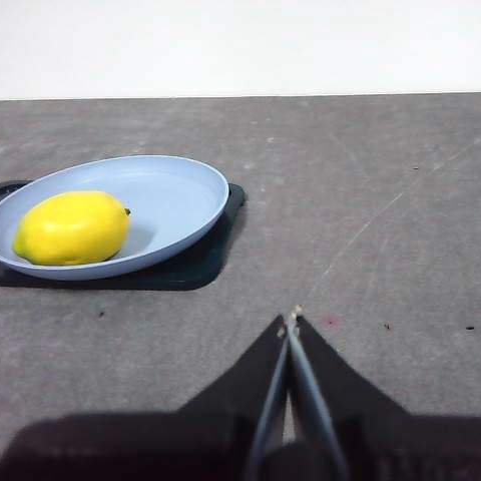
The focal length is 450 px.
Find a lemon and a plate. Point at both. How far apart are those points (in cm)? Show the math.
Lemon: at (75, 227), depth ≈ 31.4 cm
Plate: at (175, 195), depth ≈ 43.0 cm
Gap in the image plane ≈ 5.2 cm
Depth gap = 43.0 − 31.4 = 11.6 cm
Total distance = √(gap in the image plane² + depth gap²) = √(5.2² + 11.6²) = 12.7 cm
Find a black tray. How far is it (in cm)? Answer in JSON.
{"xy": [195, 266], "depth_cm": 34.3}
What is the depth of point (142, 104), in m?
0.721
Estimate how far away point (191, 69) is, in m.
0.726
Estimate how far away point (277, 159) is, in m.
0.523
